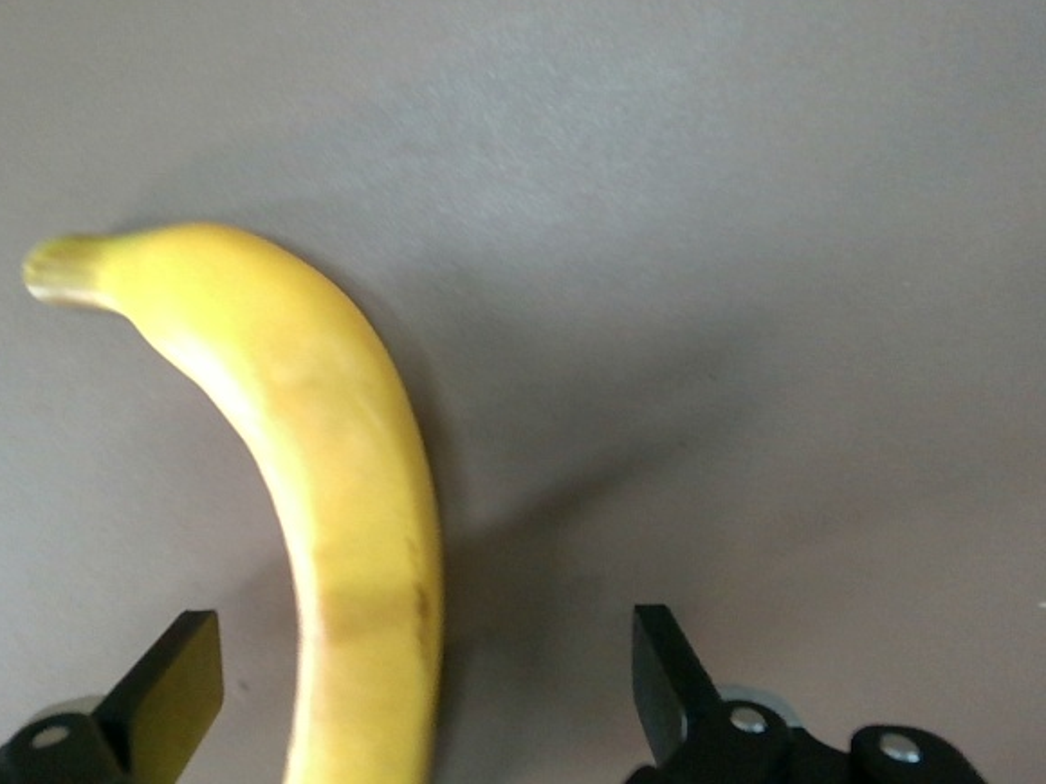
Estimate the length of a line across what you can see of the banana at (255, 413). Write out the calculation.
True size: about 14.2 cm
Edge pixels: (160, 229), (430, 749)
Apparent size = sqrt((430 - 160)^2 + (749 - 229)^2) = 586 px
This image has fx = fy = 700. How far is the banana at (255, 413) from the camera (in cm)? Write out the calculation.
Depth = focal length * true size / apparent size = 700 * 14.2 / 586 = 17.0 cm
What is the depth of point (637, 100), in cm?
17.0
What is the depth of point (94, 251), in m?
0.168
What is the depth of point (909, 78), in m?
0.166
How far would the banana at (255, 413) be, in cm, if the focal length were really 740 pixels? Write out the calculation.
Depth = focal length * true size / apparent size = 740 * 14.2 / 586 = 17.9 cm
